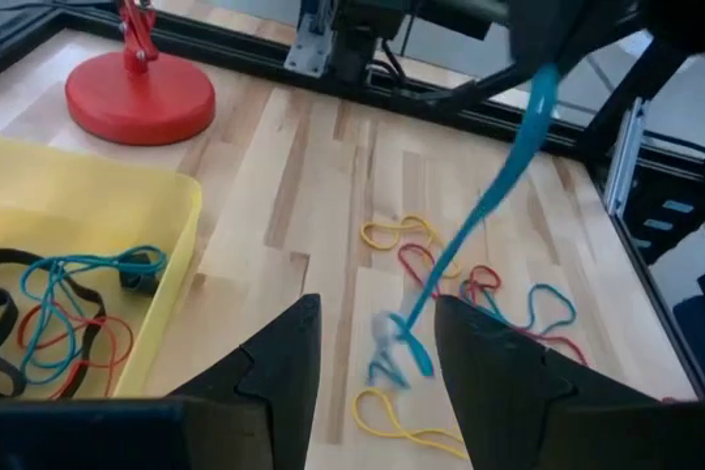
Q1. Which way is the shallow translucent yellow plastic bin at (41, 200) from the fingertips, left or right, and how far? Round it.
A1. Estimate: 0.25 metres left.

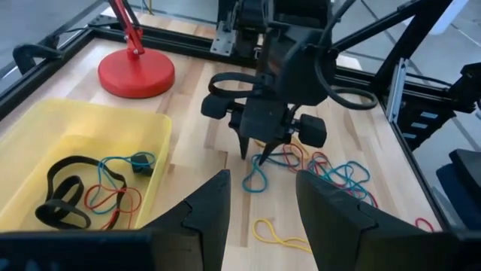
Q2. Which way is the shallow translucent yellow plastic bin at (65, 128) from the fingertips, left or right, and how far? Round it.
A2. Estimate: 0.29 metres left.

